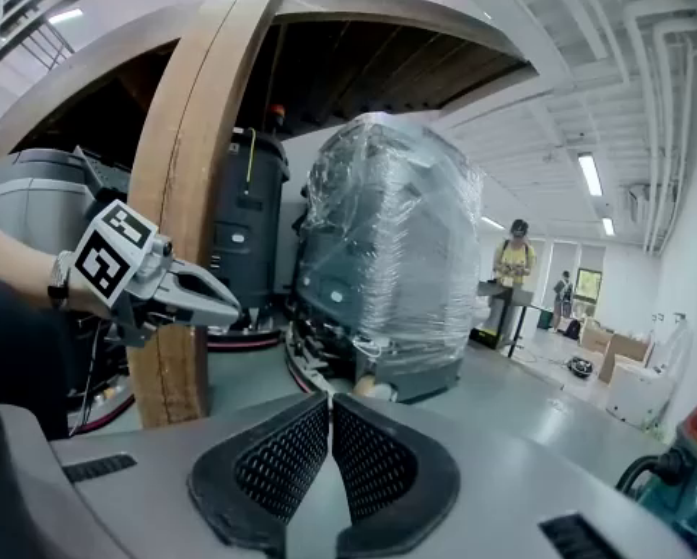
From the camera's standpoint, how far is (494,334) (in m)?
1.826

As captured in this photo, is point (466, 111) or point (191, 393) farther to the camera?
point (466, 111)

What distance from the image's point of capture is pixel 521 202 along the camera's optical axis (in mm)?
4189

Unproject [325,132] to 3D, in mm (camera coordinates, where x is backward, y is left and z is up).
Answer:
(-1721, 187, 1306)

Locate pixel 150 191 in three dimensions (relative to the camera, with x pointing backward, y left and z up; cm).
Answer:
(-28.7, 34.8, 16.1)

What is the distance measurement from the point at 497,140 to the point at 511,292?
2.240 m

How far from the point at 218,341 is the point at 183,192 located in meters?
0.759

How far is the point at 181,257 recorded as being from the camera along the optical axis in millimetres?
331

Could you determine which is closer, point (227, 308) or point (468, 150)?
point (227, 308)

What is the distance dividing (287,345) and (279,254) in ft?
2.961

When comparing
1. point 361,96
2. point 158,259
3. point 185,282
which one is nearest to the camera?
point 158,259

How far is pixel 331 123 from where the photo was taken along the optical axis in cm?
169.1

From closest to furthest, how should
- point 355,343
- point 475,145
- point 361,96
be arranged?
point 355,343
point 361,96
point 475,145

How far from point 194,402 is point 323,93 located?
1.795 metres

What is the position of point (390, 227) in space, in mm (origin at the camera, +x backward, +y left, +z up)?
(-654, -128, 158)

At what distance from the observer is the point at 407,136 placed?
0.635m

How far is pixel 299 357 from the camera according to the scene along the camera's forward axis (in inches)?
34.03

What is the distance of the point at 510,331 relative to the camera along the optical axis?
6.308 ft

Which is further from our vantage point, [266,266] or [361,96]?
[361,96]

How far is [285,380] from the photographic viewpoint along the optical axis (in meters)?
0.829

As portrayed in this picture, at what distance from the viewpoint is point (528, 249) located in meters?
2.112

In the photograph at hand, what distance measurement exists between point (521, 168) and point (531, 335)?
3091 millimetres

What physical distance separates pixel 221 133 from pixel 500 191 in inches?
205.85
